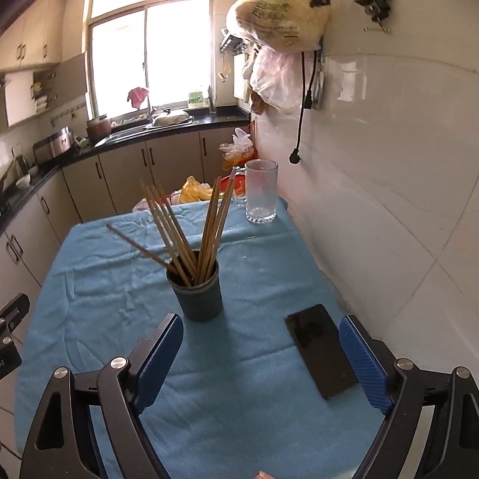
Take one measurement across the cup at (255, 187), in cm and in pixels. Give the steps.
True span ≈ 16.5 cm
Edges: (254, 223), (256, 159)
Apparent span = √((256 − 254)² + (223 − 159)²) = 64 px
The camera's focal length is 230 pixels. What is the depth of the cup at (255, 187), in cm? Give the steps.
Distance = focal length × true span ÷ apparent span = 230 × 16.5 ÷ 64 = 59.3 cm
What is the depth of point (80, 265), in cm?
44.7
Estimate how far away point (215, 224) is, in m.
0.33
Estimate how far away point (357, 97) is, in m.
0.36
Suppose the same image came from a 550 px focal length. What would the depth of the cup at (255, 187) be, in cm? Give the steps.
Distance = focal length × true span ÷ apparent span = 550 × 16.5 ÷ 64 = 141.8 cm
